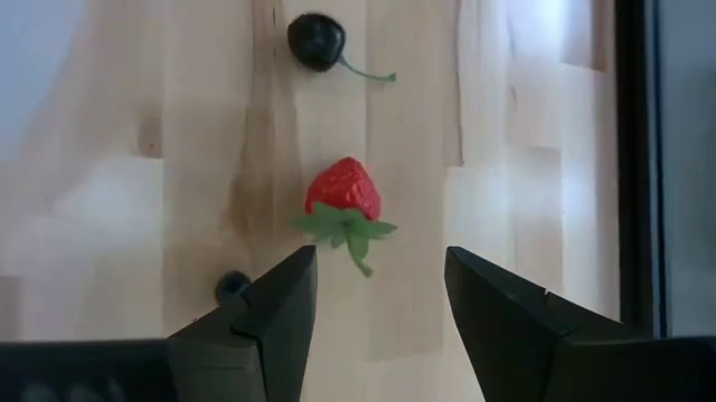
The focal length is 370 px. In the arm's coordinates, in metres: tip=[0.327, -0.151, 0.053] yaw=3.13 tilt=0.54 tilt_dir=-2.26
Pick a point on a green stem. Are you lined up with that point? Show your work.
Green stem: pixel (386, 78)
Going straight down, the gripper lands at: (336, 248)
Error right in the image ≈ 0.028 m
Error up in the image ≈ 0.084 m
Image right, in the arm's axes = (cos(yaw), sin(yaw)) = (cos(3.13), sin(3.13)) = (-1.000, 0.012)
Image up, in the arm's axes = (-sin(yaw), cos(yaw)) = (-0.012, -1.000)
Move = error right × image right + error up × image up = 0.028 × (-1.000, 0.012) + 0.084 × (-0.012, -1.000) = (-0.029, -0.084) m
Goal = tip + move = (0.327, -0.151) + (-0.029, -0.084) = (0.298, -0.235) m
Distance to move = √((-0.029)² + (-0.084)²) = 0.089 m
Lined up (within 0.02 m)? 0.089 ≥ 0.02, so no
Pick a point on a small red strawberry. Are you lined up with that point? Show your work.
Small red strawberry: pixel (341, 217)
Going straight down, the gripper lands at: (336, 248)
Error right in the image ≈ -0.005 m
Error up in the image ≈ 0.014 m
Image right, in the arm's axes = (cos(yaw), sin(yaw)) = (cos(3.13), sin(3.13)) = (-1.000, 0.012)
Image up, in the arm's axes = (-sin(yaw), cos(yaw)) = (-0.012, -1.000)
Move = error right × image right + error up × image up = -0.005 × (-1.000, 0.012) + 0.014 × (-0.012, -1.000) = (0.005, -0.014) m
Goal = tip + move = (0.327, -0.151) + (0.005, -0.014) = (0.332, -0.165) m
Distance to move = √(0.005² + (-0.014)²) = 0.015 m
Lined up (within 0.02 m)? 0.015 < 0.02, so yes
